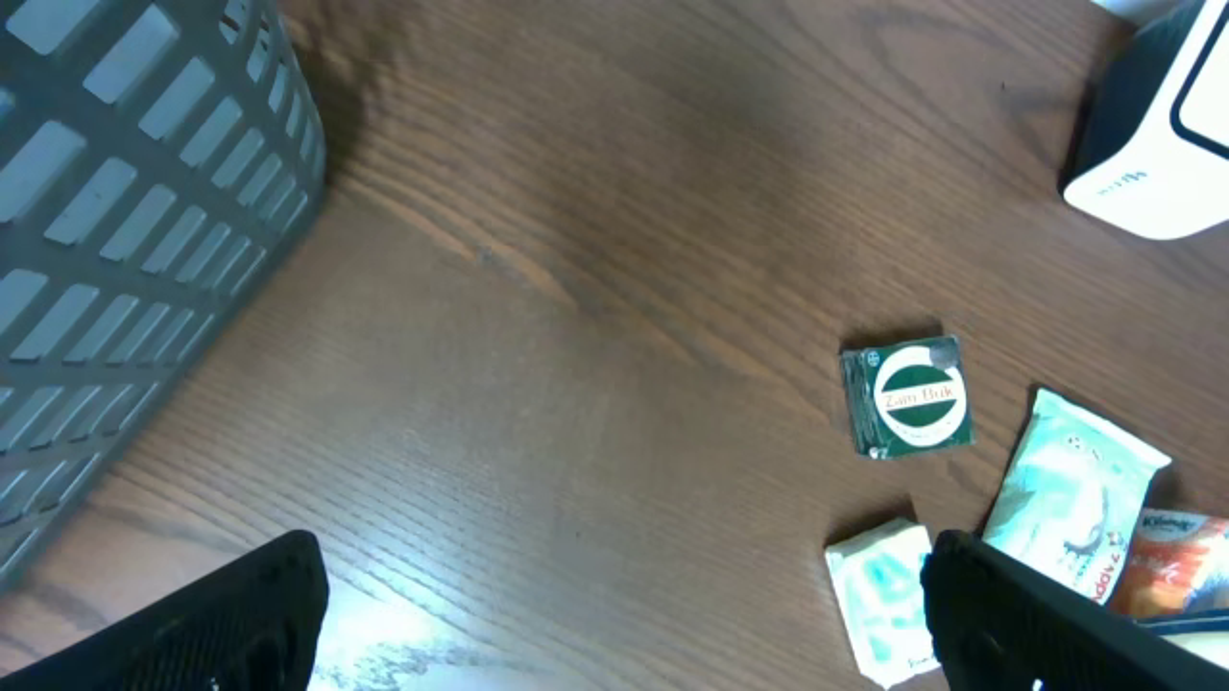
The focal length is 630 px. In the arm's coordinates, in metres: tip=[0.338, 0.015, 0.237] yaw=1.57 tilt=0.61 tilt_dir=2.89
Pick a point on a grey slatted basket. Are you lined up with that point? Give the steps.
Grey slatted basket: at (164, 133)
Going straight down, the gripper lands at: (534, 469)
Gap right in the picture ≈ -0.119 m
Gap up in the picture ≈ 0.106 m
Picture right, in the arm's axes = (cos(yaw), sin(yaw)) = (cos(1.57), sin(1.57)) = (0.001, 1.000)
Picture up, in the arm's axes = (-sin(yaw), cos(yaw)) = (-1.000, 0.001)
Move = gap right × picture right + gap up × picture up = -0.119 × (0.001, 1.000) + 0.106 × (-1.000, 0.001) = (-0.106, -0.119) m
Goal = tip + move = (0.338, 0.015) + (-0.106, -0.119) = (0.232, -0.104) m
Distance to move = √((-0.106)² + (-0.119)²) = 0.159 m
Lined up (within 0.02 m)? 0.159 ≥ 0.02, so no
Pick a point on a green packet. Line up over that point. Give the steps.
Green packet: at (907, 392)
Going straight down, the gripper lands at: (534, 469)
Gap right in the picture ≈ 0.202 m
Gap up in the picture ≈ 0.045 m
Picture right, in the arm's axes = (cos(yaw), sin(yaw)) = (cos(1.57), sin(1.57)) = (0.001, 1.000)
Picture up, in the arm's axes = (-sin(yaw), cos(yaw)) = (-1.000, 0.001)
Move = gap right × picture right + gap up × picture up = 0.202 × (0.001, 1.000) + 0.045 × (-1.000, 0.001) = (-0.045, 0.202) m
Goal = tip + move = (0.338, 0.015) + (-0.045, 0.202) = (0.293, 0.217) m
Distance to move = √((-0.045)² + 0.202²) = 0.207 m
Lined up before the move (within 0.02 m)? 0.207 ≥ 0.02, so no
